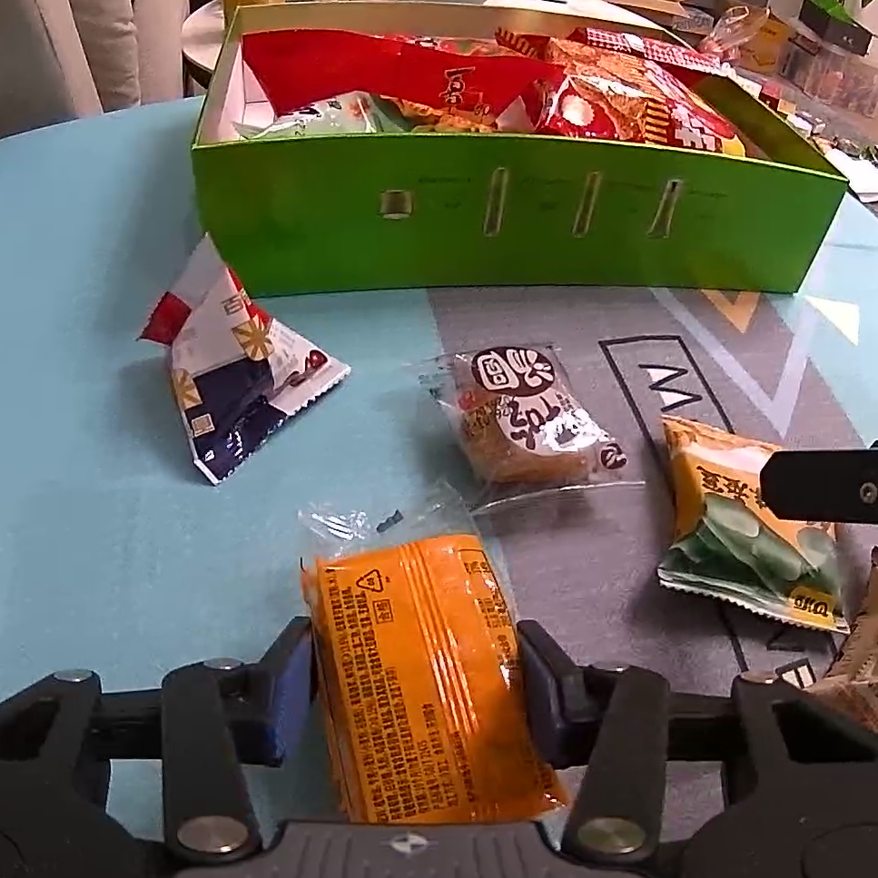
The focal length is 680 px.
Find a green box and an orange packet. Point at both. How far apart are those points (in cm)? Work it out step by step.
Green box: pixel (519, 232), depth ~ 24.8 cm
Orange packet: pixel (431, 677), depth ~ 12.6 cm
Difference in the image plane ~ 13.8 cm
Depth difference = 24.8 - 12.6 = 12.2 cm
Distance = sqrt(difference in the image plane**2 + depth difference**2) = sqrt(13.8**2 + 12.2**2) = 18.4 cm
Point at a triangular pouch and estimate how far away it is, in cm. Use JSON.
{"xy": [237, 365], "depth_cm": 19.9}
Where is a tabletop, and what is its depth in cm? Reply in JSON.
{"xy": [28, 525], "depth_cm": 19.1}
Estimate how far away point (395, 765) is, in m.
0.117
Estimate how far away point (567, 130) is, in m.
0.253
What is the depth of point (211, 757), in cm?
7.3
